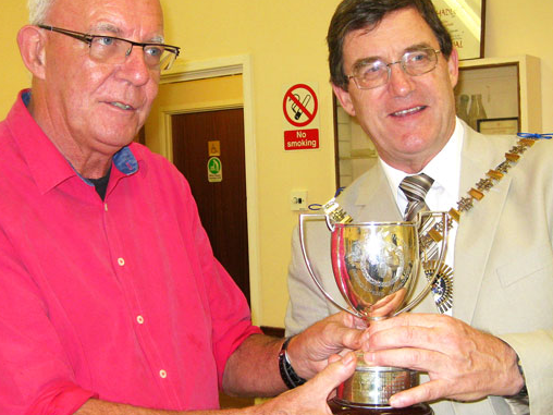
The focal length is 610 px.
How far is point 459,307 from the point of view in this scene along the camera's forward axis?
133 cm

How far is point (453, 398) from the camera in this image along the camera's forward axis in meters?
1.12

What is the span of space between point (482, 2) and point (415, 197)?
2.19 metres

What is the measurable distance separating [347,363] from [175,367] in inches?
20.7

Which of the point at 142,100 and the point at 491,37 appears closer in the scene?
the point at 142,100

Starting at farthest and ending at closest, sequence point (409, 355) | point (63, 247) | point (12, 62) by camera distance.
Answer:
point (12, 62), point (63, 247), point (409, 355)

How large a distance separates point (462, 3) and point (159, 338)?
8.77ft

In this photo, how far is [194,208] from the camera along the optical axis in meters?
1.79

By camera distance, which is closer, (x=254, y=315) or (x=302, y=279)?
(x=302, y=279)

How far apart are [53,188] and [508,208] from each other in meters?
1.04

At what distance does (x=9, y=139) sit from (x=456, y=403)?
117cm

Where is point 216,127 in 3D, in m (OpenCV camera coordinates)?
(-0.59, -0.78, 5.96)

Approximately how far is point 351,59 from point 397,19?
0.50 ft

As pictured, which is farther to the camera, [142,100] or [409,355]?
[142,100]

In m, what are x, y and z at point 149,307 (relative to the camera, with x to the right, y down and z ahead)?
(-0.30, 0.24, 1.46)

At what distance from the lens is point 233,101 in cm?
581

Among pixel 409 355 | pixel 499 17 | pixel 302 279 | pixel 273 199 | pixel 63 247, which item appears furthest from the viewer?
pixel 273 199

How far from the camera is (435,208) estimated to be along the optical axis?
4.89 ft

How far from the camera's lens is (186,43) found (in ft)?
14.9

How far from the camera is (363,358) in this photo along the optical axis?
3.81ft

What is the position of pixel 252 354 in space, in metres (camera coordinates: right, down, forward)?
(-0.07, 0.39, 1.64)

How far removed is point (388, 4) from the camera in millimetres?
1465

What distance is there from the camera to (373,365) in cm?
114
